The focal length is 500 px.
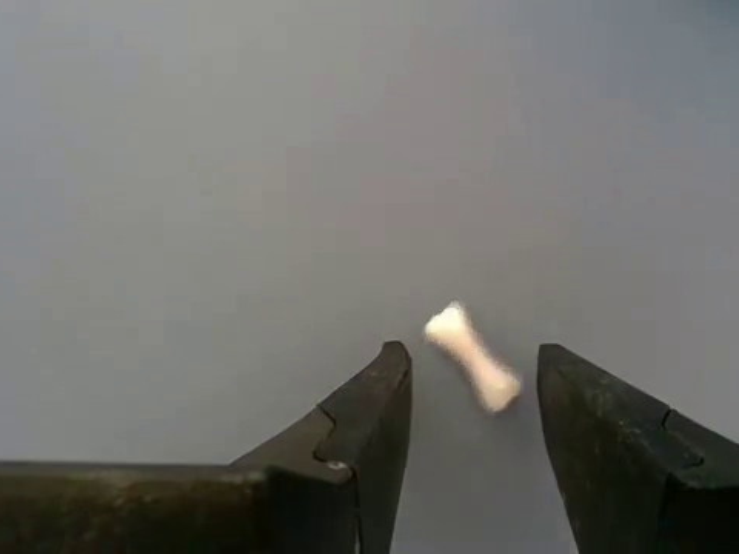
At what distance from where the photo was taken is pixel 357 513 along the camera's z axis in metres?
0.064

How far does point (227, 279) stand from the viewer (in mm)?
128

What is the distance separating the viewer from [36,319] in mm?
126

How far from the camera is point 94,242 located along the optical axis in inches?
5.19

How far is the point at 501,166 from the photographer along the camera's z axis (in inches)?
5.34

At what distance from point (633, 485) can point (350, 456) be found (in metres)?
0.036

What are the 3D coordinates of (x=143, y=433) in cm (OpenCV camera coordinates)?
(-5.1, 3.6, 11.7)

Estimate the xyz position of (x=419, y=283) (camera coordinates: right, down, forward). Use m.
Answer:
(0.013, 0.002, 0.126)

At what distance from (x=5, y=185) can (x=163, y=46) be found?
0.187 ft

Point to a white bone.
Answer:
(471, 357)

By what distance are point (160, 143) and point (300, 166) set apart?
0.039m

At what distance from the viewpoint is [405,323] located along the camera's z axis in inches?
4.84

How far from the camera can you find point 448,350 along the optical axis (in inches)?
4.73

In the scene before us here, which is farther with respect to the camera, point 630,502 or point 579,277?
point 579,277

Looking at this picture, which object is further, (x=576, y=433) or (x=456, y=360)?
(x=456, y=360)

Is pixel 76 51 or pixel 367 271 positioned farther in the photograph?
pixel 76 51

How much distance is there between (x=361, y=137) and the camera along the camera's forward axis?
0.457ft

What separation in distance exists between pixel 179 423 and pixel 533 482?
82mm
